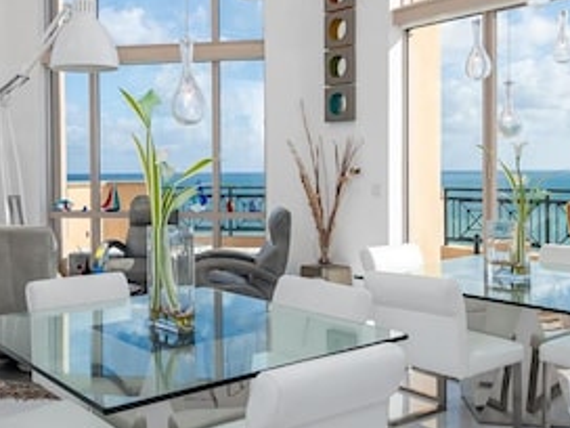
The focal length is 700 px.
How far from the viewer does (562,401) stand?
3.91m

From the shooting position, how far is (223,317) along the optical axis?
2.86 meters

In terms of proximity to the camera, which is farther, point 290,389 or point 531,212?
point 531,212

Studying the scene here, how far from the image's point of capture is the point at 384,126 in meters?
6.77

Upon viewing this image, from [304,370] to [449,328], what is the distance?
158 cm

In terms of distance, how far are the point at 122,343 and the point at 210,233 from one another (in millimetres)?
5507

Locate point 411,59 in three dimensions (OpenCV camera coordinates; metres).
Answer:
(1.17, -1.48, 6.83)

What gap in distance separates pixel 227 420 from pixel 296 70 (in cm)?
535

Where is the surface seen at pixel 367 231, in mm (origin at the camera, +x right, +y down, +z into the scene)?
(769, 162, 7014)

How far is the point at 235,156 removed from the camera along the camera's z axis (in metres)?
7.84

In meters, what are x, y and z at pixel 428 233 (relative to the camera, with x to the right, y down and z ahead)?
(1.33, 0.18, 6.99)

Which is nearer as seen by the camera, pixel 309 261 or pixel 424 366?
pixel 424 366

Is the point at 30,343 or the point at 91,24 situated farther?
the point at 91,24

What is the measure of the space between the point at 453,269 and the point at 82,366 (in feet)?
8.52

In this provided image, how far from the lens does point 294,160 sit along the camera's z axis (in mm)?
7481

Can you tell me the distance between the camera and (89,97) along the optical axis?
776 cm

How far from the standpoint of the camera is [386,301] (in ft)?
11.4

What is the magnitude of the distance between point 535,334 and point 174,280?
2009 millimetres

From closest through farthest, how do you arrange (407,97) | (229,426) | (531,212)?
1. (229,426)
2. (531,212)
3. (407,97)

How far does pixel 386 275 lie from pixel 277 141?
4.29m

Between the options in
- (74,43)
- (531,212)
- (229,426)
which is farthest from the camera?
(531,212)

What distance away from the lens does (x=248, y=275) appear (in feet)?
17.6

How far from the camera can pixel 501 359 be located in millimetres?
3487
